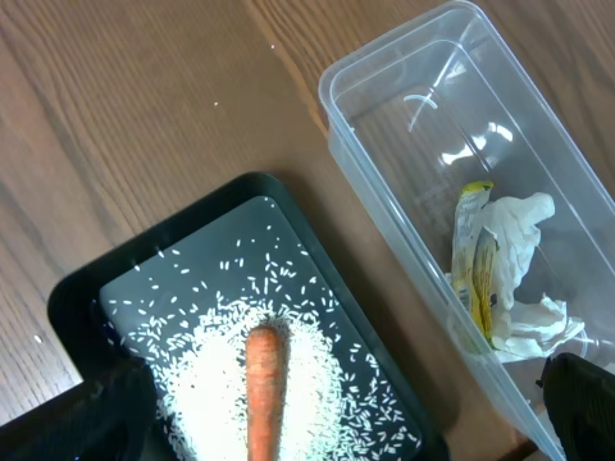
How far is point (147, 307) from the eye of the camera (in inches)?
13.42

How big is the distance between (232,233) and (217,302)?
0.187 feet

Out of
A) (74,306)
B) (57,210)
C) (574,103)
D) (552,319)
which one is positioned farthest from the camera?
(574,103)

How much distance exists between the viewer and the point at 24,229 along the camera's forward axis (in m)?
0.348

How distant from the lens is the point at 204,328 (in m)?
0.339

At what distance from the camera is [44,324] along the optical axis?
0.339 metres

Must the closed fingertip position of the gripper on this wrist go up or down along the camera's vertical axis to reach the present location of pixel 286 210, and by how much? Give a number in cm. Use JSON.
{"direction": "up", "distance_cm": 5.0}

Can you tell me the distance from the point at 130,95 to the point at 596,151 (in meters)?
0.428

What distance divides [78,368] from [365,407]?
21.4 cm

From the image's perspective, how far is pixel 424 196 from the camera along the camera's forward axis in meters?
0.359

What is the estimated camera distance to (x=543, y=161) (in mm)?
296

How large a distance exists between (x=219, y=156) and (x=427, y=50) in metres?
0.188

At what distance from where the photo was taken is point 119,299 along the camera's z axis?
34.1 centimetres

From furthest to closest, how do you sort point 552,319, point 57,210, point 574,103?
1. point 574,103
2. point 57,210
3. point 552,319

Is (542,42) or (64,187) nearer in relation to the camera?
(64,187)

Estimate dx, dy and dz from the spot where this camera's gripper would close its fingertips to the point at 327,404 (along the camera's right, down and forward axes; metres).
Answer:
(0.009, 0.106, 0.238)

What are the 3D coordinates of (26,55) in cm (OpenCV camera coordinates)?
(-23.3, -14.6, 36.6)

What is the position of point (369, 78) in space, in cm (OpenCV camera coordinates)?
(4.6, -11.1, 30.2)

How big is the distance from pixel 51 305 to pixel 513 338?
329 millimetres

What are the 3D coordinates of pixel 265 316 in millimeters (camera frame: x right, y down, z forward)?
(-33, 70, 341)

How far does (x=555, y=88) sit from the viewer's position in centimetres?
38.1

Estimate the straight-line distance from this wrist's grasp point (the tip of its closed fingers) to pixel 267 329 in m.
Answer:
0.233

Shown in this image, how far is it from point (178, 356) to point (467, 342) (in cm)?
22.0

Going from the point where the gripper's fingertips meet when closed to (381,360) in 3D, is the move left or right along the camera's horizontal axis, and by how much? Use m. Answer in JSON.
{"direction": "right", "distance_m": 0.053}

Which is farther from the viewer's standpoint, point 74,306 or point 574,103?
point 574,103

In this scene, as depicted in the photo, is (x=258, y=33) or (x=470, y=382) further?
(x=258, y=33)

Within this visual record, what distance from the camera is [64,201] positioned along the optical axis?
1.153ft
